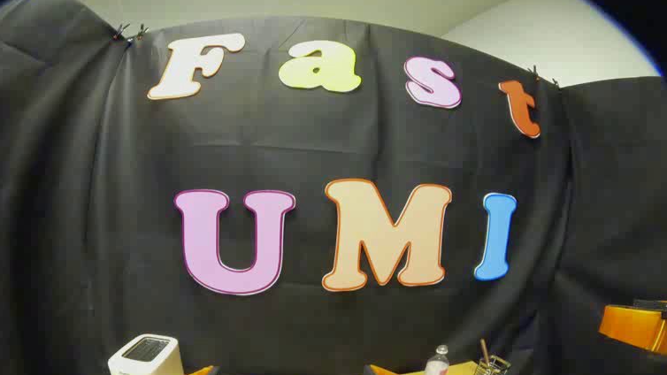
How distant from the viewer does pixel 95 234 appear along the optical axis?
594mm

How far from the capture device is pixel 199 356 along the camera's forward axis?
1.912ft

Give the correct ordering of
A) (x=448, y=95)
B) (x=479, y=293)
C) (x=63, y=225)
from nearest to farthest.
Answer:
(x=63, y=225) < (x=479, y=293) < (x=448, y=95)

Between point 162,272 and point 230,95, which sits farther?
point 230,95

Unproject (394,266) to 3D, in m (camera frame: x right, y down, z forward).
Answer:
(0.161, 0.222, 0.684)

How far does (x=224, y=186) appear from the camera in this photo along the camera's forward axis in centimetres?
68.7

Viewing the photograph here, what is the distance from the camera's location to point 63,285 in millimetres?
468

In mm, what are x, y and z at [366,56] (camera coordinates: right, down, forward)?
(121, -495, 836)

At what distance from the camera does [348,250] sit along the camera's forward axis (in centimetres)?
67.8

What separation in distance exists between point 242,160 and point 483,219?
27.82 inches

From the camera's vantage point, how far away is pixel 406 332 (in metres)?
0.679

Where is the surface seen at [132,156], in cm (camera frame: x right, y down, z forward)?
(-57.1, -13.7, 67.3)

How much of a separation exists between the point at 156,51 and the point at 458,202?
3.723ft

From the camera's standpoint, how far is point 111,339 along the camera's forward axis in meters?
0.516

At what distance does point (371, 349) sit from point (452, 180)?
587 millimetres

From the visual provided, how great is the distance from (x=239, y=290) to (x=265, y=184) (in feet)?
1.040

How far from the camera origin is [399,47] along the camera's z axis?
2.844 feet

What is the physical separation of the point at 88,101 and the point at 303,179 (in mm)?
757

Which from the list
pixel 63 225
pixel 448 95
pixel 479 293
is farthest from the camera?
pixel 448 95

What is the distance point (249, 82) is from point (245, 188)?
367 mm

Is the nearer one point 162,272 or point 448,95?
point 162,272

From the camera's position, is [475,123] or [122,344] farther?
[475,123]

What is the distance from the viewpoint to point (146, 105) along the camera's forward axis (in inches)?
27.94
